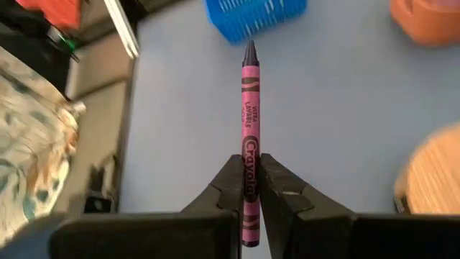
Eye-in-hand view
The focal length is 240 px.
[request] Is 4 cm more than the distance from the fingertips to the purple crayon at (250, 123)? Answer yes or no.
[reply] yes
